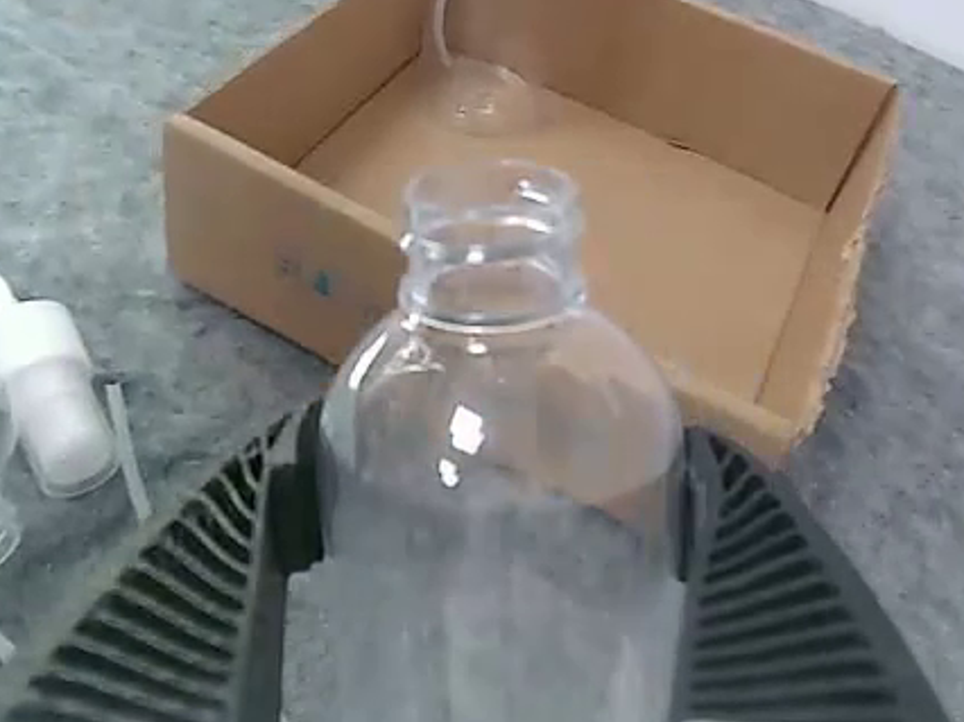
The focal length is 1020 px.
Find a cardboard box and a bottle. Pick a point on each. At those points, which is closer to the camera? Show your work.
Cardboard box: at (723, 148), depth ≈ 42.5 cm
Bottle: at (501, 474), depth ≈ 11.2 cm
Comparison: 11.2 < 42.5
Closer to the camera: bottle
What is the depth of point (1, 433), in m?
0.265
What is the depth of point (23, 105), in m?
0.392
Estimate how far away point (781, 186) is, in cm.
42.2
